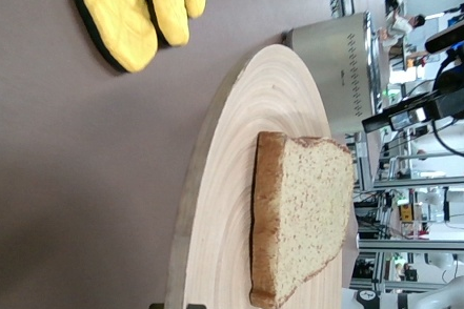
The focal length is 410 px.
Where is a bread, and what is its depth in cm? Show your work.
Position in the image: (304, 174)
Edge pixels: (294, 291), (307, 137)
Span in the image = √((307 − 294)² + (291 − 137)²) = 155 px
Real span ≈ 10.4 cm
Depth = focal length × real span / span in the image = 410 × 10.4 / 155 = 27.5 cm
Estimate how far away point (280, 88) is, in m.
0.253
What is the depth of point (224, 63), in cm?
62.6
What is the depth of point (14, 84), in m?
0.298
